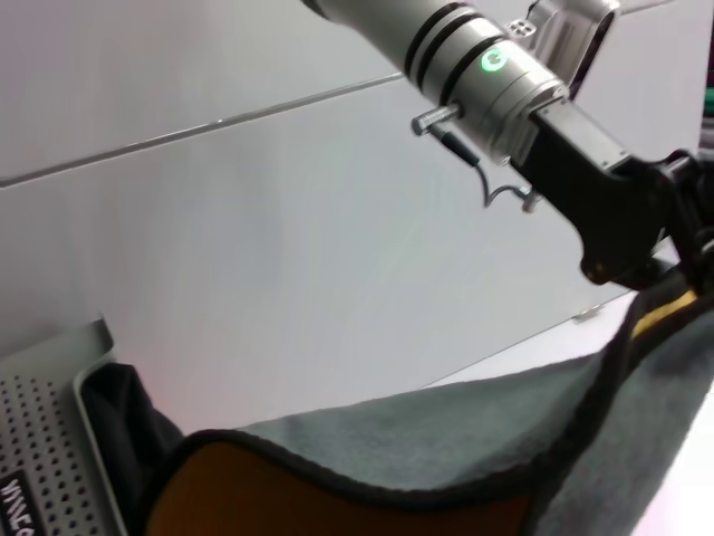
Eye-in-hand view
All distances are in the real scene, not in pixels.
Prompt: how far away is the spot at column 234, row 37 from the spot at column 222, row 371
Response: about 13.3 in

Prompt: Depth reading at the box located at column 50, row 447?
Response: about 17.7 in

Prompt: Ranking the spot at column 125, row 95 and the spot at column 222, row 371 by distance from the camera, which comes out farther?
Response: the spot at column 222, row 371

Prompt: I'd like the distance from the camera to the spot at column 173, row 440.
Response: about 20.8 in

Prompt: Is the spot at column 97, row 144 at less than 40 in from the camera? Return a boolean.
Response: true

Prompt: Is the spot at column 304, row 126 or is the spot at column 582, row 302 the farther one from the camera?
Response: the spot at column 582, row 302

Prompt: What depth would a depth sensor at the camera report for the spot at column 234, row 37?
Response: about 23.0 in

